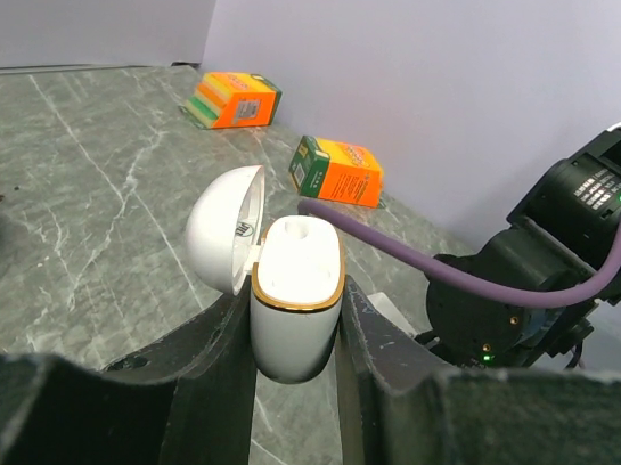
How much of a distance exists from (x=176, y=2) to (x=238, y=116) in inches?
10.75

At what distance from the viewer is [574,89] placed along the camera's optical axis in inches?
24.91

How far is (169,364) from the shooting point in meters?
0.078

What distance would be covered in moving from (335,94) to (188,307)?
53.9 centimetres

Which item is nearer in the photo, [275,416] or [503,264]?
[503,264]

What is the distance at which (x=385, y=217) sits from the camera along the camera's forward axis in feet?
2.375

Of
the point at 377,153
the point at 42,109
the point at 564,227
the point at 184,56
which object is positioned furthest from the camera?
the point at 184,56

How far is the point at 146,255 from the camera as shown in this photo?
18.45 inches

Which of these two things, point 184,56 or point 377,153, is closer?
point 377,153

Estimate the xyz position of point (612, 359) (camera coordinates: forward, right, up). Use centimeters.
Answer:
(64.0, 44.3, -18.6)

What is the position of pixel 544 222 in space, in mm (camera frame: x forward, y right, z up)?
(282, 150, 6)

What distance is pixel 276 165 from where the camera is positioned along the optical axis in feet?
2.370

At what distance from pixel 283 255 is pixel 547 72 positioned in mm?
672

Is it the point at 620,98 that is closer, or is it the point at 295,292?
the point at 295,292

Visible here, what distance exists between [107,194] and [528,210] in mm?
444

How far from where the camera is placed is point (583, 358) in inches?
24.28

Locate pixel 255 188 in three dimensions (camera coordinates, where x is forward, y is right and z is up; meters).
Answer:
(0.139, -0.017, 0.014)

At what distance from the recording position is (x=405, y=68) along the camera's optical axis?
0.748 metres

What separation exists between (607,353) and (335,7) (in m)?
0.710

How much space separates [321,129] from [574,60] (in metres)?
0.435

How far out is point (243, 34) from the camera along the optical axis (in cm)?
88.7

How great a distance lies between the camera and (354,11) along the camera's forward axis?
0.758m

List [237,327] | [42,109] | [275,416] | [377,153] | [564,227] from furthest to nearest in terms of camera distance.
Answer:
1. [377,153]
2. [42,109]
3. [275,416]
4. [564,227]
5. [237,327]
